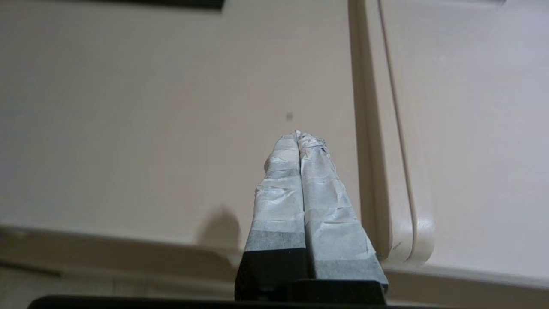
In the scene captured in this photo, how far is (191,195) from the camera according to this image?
0.762 ft

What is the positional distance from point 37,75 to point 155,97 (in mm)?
129

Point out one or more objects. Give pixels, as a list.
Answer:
- raised ridge (381, 171)

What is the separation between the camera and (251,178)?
0.787ft

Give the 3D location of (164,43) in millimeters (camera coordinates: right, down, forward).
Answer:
(-122, -123, 301)

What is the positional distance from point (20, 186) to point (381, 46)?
361mm

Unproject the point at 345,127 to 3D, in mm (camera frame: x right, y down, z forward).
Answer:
(68, -27, 266)

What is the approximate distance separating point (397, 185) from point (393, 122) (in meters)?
0.059

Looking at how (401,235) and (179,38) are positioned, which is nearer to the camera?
(401,235)

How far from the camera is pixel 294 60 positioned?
29.7cm

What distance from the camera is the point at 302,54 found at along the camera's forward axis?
301 millimetres

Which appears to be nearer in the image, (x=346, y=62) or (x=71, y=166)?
(x=71, y=166)

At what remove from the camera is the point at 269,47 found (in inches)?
11.98

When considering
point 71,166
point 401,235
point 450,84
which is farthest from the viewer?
point 450,84

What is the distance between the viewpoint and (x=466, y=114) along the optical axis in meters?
0.276

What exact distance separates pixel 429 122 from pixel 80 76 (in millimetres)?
356

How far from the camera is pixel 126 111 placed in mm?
264

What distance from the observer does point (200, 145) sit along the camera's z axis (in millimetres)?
251
